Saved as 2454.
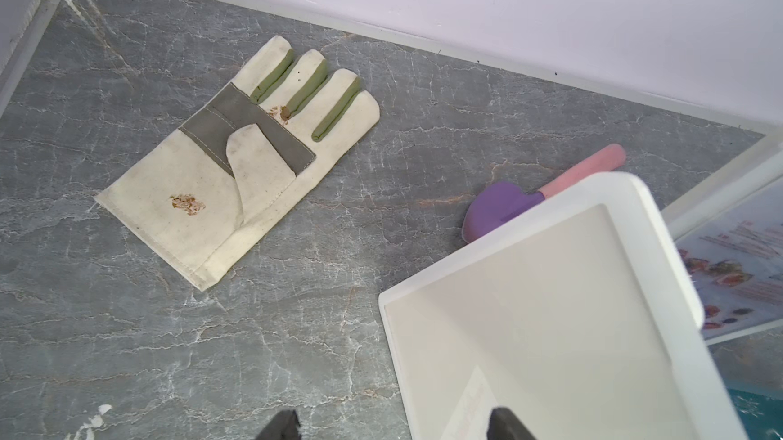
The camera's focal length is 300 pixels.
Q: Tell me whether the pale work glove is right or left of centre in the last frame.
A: left
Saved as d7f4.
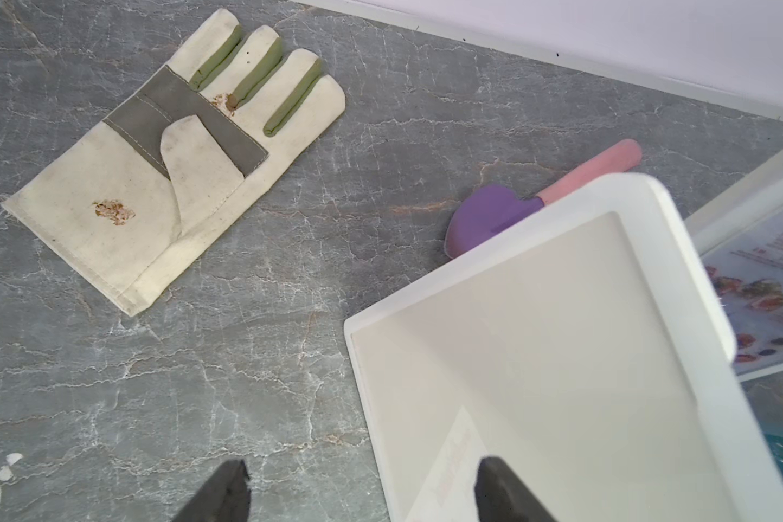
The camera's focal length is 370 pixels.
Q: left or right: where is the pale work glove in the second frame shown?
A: left
